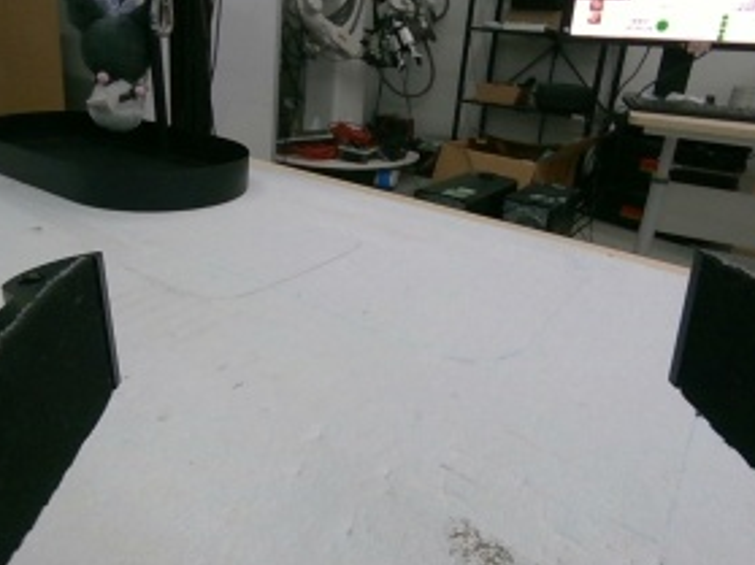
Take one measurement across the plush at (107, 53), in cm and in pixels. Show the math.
Real size ≈ 5.8 cm
Endpoints: (84, 59), (147, 44)
Size in the image = √((147 − 84)² + (59 − 44)²) = 65 px
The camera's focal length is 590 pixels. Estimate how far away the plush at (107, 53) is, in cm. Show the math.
Distance = focal length × real size / size in the image = 590 × 5.8 / 65 = 52.6 cm
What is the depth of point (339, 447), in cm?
20.0
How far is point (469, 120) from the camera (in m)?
3.412
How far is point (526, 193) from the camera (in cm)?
181.3
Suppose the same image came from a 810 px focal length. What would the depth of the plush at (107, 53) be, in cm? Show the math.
Distance = focal length × real size / size in the image = 810 × 5.8 / 65 = 72.3 cm
